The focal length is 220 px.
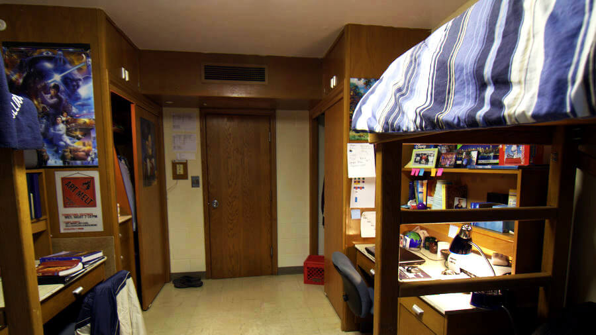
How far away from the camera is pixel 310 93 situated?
7.88 feet

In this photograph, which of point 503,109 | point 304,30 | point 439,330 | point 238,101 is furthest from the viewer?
point 238,101

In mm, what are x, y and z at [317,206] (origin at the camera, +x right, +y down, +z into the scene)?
(260, 524, 2971)

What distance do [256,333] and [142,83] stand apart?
2568 mm

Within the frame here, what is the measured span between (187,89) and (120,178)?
1051mm

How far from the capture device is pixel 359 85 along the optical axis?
182cm

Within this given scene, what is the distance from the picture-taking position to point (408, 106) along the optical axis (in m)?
0.54

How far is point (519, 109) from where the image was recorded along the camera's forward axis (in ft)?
1.06

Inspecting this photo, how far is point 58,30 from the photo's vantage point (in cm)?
156

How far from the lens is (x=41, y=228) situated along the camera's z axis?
1.56 meters

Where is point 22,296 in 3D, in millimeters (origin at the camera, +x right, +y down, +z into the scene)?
(-897, 419, 727)

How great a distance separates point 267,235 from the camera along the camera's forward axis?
2928mm

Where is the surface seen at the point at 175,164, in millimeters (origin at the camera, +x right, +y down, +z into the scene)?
(-1491, -36, 2725)

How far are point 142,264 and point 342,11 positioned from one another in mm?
2836

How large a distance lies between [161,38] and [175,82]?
383 mm

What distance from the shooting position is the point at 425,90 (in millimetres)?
514

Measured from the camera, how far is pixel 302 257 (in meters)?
2.99

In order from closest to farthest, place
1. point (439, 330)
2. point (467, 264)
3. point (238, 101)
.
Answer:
point (439, 330) < point (467, 264) < point (238, 101)

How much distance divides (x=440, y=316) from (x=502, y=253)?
2.14ft

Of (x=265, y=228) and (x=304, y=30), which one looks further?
(x=265, y=228)

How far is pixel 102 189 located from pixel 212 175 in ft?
3.96

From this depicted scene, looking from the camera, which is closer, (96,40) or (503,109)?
(503,109)
